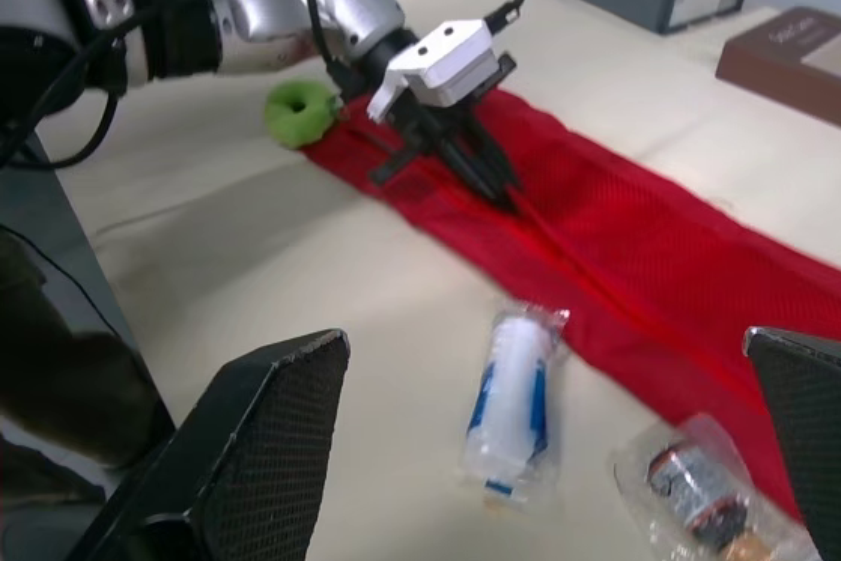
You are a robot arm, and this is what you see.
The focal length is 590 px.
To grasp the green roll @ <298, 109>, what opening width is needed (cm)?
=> 5.4 centimeters
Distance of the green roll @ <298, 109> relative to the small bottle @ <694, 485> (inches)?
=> 15.9 inches
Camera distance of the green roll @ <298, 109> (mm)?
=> 475 millimeters
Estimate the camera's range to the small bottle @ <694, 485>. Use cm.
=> 27.1 centimeters
